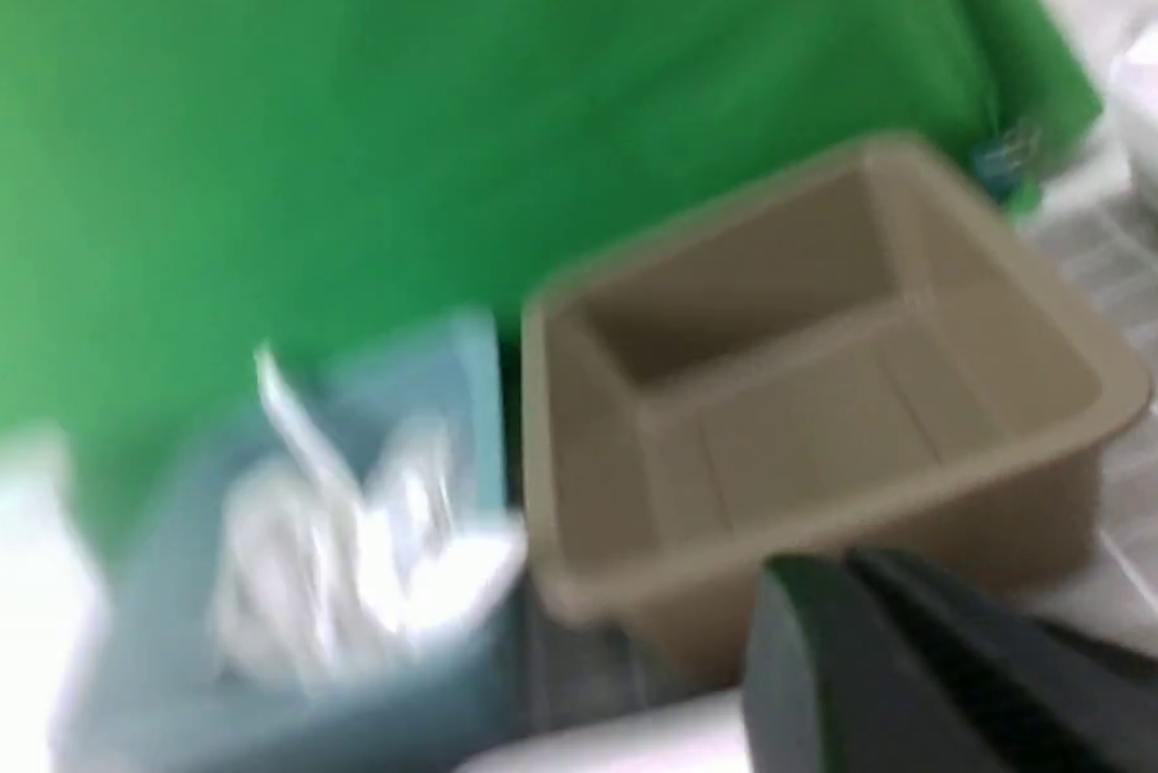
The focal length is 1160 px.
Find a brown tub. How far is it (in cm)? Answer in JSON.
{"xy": [797, 273], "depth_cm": 64.5}
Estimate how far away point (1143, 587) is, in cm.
41.8
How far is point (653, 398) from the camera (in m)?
0.678
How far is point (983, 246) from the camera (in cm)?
48.9
